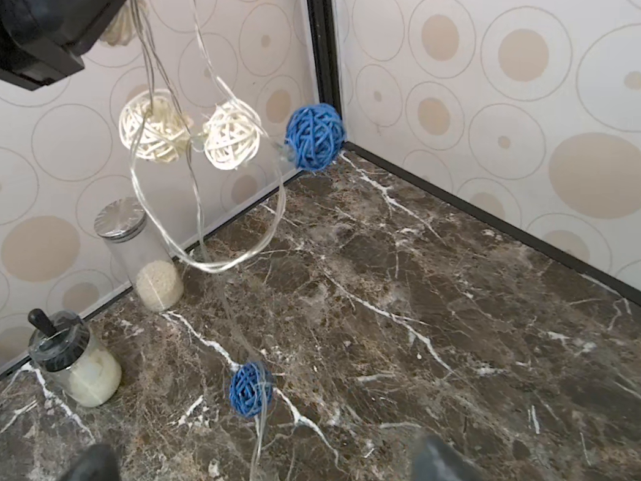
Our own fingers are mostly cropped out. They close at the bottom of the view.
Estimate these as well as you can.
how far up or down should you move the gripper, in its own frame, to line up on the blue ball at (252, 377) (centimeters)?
28.1 cm down.
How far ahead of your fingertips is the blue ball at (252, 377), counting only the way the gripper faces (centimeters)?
Roughly 30.0 cm.
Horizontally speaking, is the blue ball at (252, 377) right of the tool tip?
No.
